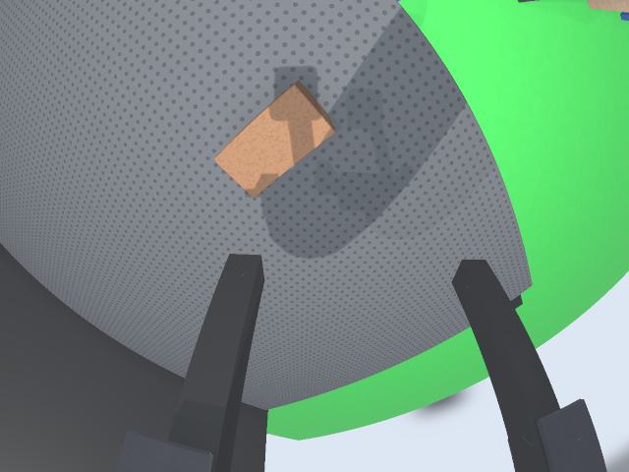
<question>Which is farther out, the spot at pixel <427, 231> or the box @ <276, 140>?</question>
<answer>the spot at pixel <427, 231></answer>
<question>What is the distance between the camera and the spot at pixel <443, 272> in centimetres?</question>
<answer>roughly 44.6 cm</answer>
<question>Farther one, the spot at pixel <591, 219> or the spot at pixel <376, 29>?</question>
<answer>the spot at pixel <591, 219></answer>
<question>How far is the spot at pixel <481, 159> from where the picture was taken in centimetres?</question>
<answer>roughly 32.1 cm</answer>
<question>How far does the spot at pixel <126, 243> lie from the point of view of this shot in centimetres?</question>
<answer>roughly 39.3 cm</answer>
<question>Looking at this photo, what's the depth of the spot at pixel <165, 360> in centimetres?</question>
<answer>roughly 63.7 cm</answer>
<question>what's the real distance the spot at pixel <481, 159> to the box @ <276, 140>
I need it in centimetres.</question>
<answer>roughly 29.0 cm</answer>
<question>What is the direct line distance between the spot at pixel <126, 243> and the spot at pixel <165, 360> in centimetres?</question>
<answer>roughly 43.5 cm</answer>
